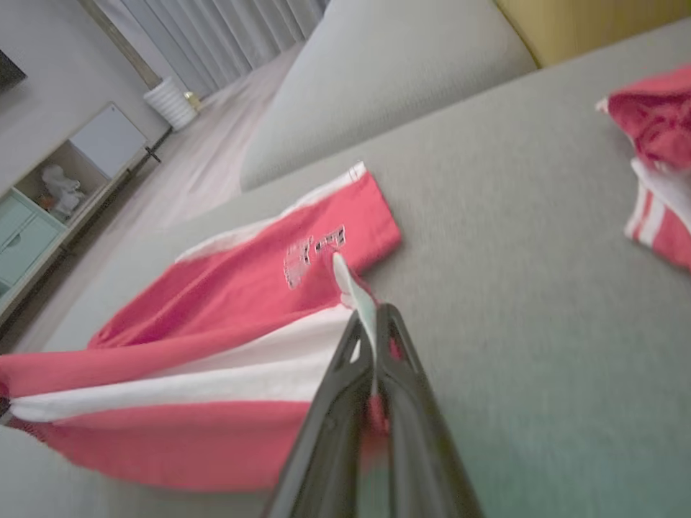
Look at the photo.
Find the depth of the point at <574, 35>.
0.438 m from the camera.
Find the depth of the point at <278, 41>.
3.548 m from the camera.
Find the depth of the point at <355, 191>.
0.323 m from the camera.
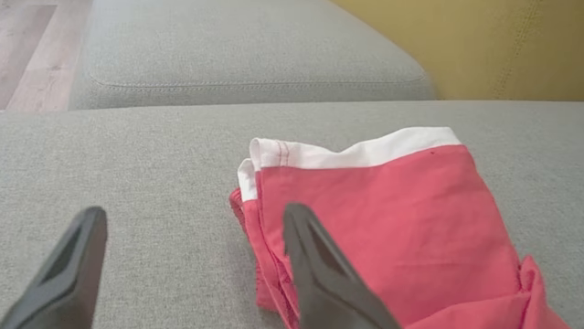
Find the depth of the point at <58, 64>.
1.454 m from the camera.
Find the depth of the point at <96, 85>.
0.587 m from the camera.
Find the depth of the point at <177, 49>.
0.649 m from the camera.
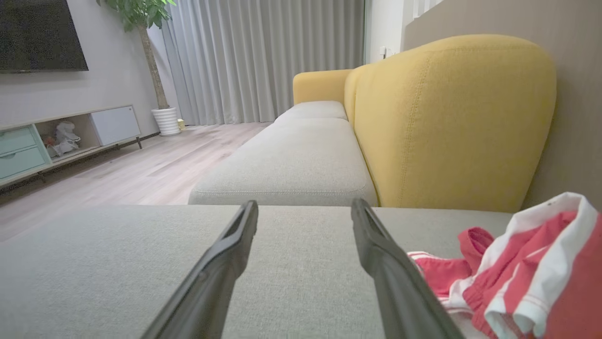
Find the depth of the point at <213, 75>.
3.614 m from the camera.
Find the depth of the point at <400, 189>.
0.558 m from the camera.
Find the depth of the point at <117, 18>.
2.630 m from the camera.
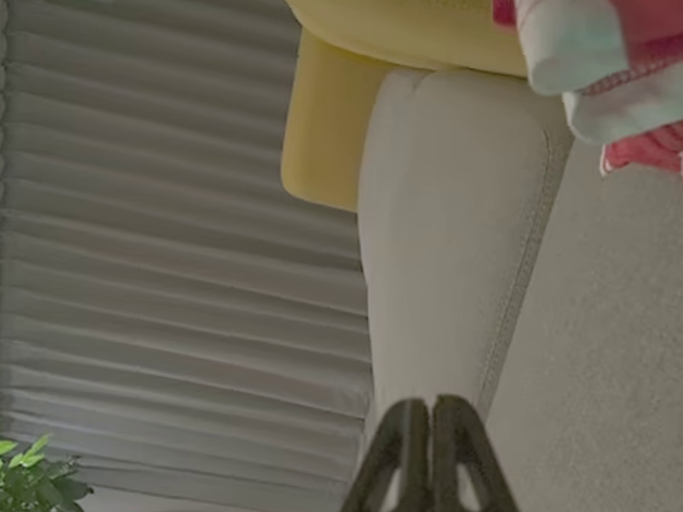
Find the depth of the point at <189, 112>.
3.876 m from the camera.
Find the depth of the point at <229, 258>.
4.039 m from the camera.
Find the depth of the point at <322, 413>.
4.247 m from the camera.
